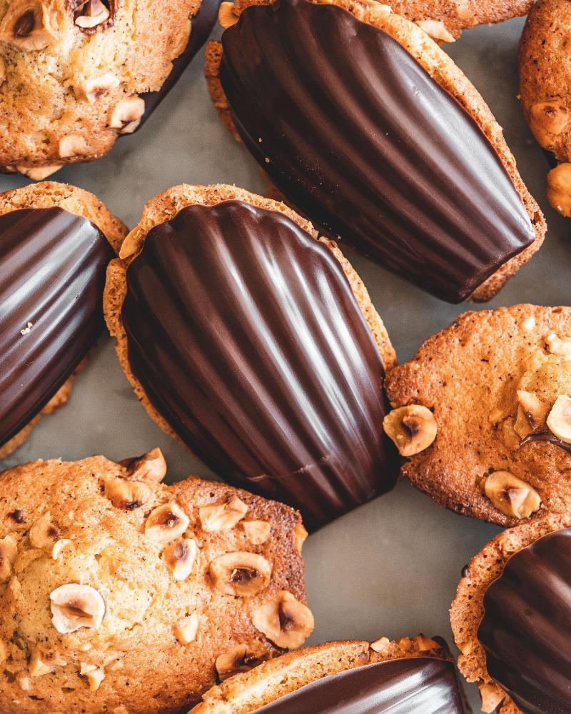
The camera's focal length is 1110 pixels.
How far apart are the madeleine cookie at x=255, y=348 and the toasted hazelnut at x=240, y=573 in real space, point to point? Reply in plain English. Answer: Close to 48 millimeters.
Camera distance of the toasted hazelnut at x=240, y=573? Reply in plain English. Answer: I'd say 236 millimeters.
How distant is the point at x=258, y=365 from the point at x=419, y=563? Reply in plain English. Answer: Around 61 millimeters, point to point.
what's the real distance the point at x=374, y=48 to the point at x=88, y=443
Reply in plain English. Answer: Best guess: 109 millimeters.
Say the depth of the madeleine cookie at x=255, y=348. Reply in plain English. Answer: It's 230 millimeters away.
